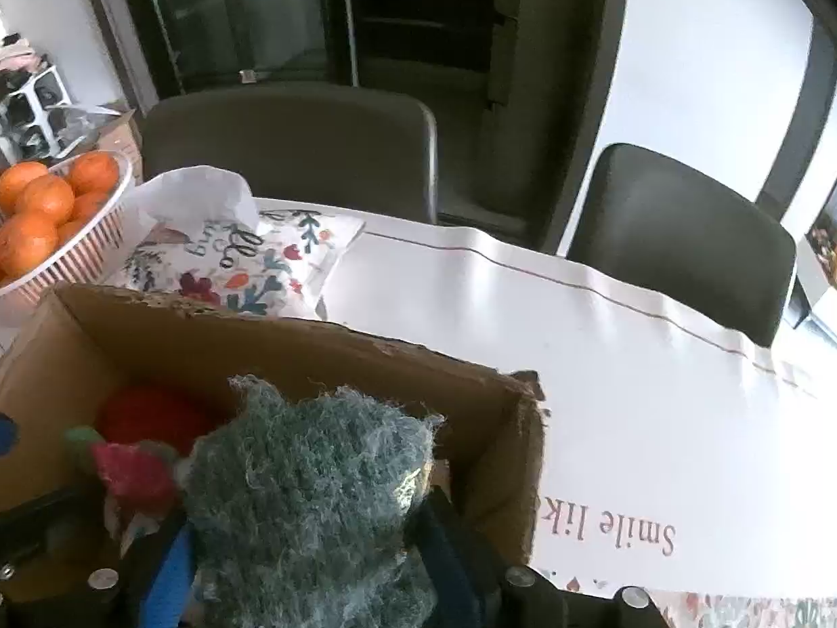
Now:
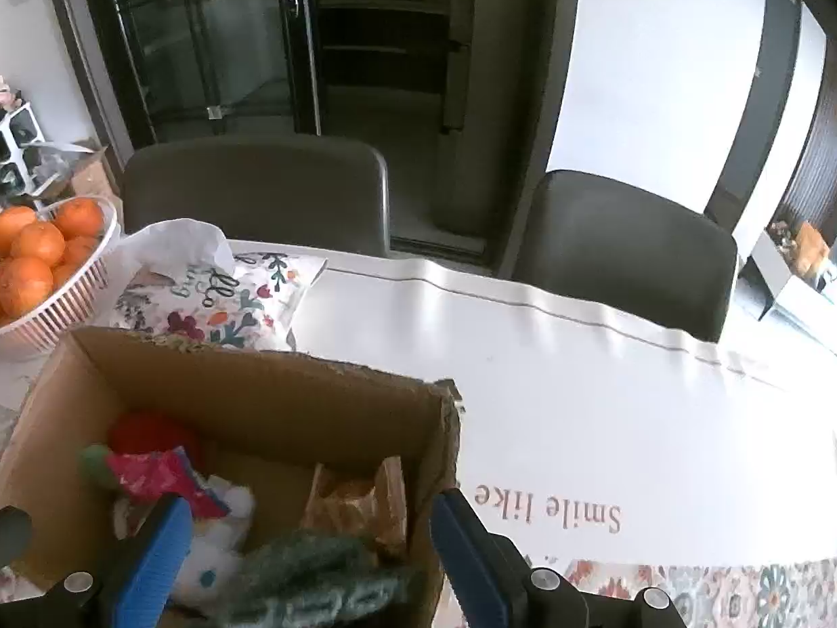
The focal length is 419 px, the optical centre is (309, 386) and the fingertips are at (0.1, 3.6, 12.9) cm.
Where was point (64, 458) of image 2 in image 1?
[43, 440]
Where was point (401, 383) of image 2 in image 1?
[467, 371]
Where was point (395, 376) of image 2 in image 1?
[461, 362]
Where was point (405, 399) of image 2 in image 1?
[472, 392]
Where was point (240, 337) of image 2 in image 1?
[262, 304]
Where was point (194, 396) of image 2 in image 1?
[200, 373]
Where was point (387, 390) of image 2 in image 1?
[450, 379]
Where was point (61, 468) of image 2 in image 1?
[39, 451]
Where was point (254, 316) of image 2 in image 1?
[279, 280]
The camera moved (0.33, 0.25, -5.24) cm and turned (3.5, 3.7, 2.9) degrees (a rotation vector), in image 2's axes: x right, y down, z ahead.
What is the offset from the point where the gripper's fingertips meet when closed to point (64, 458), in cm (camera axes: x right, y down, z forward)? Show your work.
In image 1: (43, 440)
Lens distortion: noticeable, but triangulation still works here
Corrected for the turn = (43, 440) rotated by (-3.5, -3.7, -2.9) degrees = (4, 484)
Parallax in x = 4 − 64 = -60 px
Pixels from centre = 4 − 309 = -305 px
Depth = (focal length × move right − pixels from centre × move ahead) / parallax = (419 × 0.33 − (-305) × (-5.24)) / (-60) = (138.27 − 1598.2) / (-60) = -1459.93 / (-60) = 24.3 cm
Right of the camera ≈ -16.4 cm
Down from the camera ≈ 4.8 cm
Offset = (right, down, depth) − fingertips = (-16.4, 4.8, 24.3) − (0.1, 3.6, 12.9) = (-16.5, 1.2, 11.4) cm
Is that point where the fingertips would close? no
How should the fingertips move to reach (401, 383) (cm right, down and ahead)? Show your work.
In image 1: (467, 371)
Lens distortion: too large to triangulate
Estimated depth ≈ 19.2 cm
Right of the camera = (x − centre x) × depth / focal length = (401 − 309) × 19.2 / 419 = 4.2 cm
Down from the camera = (y − centre y) × depth / focal length = (383 − 386) × 19.2 / 419 = -0.1 cm
Offset = (right, down, depth) − fingertips = (4.2, -0.1, 19.2) − (0.1, 3.6, 12.9) = (4.1, -3.7, 6.3) cm
Is that point where the fingertips would close? no
